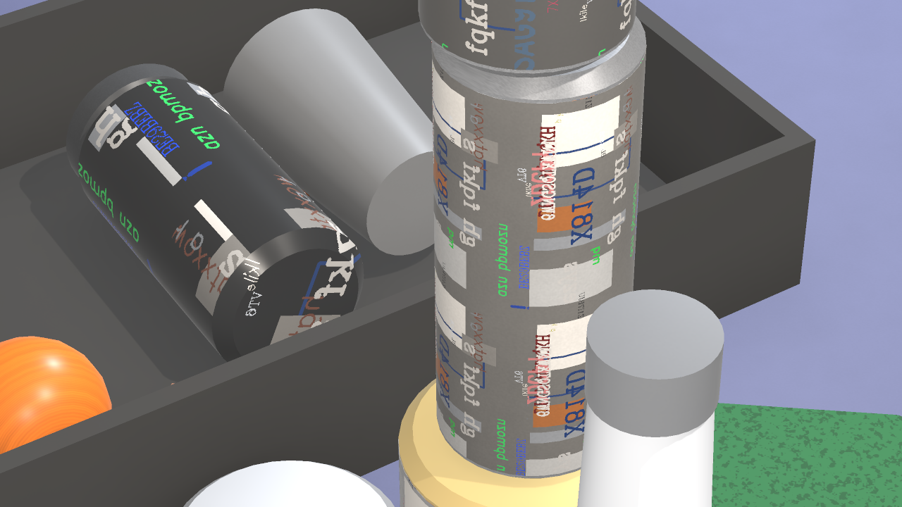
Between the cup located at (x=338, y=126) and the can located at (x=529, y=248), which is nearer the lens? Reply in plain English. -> In the depth comparison of the can located at (x=529, y=248) and the cup located at (x=338, y=126), the closer one is the can.
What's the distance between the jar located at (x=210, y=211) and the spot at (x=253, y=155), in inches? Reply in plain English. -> The 3D distance between the jar located at (x=210, y=211) and the spot at (x=253, y=155) comes to 1.6 inches.
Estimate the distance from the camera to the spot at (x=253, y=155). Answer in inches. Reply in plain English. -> Relative to the camera, the spot at (x=253, y=155) sits at a depth of 38.0 inches.
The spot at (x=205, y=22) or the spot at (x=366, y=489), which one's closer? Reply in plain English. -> Comparing how far the spot at (x=366, y=489) and the spot at (x=205, y=22) are from the camera, the nearer is the spot at (x=366, y=489).
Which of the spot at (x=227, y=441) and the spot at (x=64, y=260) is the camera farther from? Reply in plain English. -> In this photo, of the spot at (x=227, y=441) and the spot at (x=64, y=260), the more distant one is the spot at (x=64, y=260).
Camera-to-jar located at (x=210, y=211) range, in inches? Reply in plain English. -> In camera coordinates, the jar located at (x=210, y=211) has a depth of 36.9 inches.
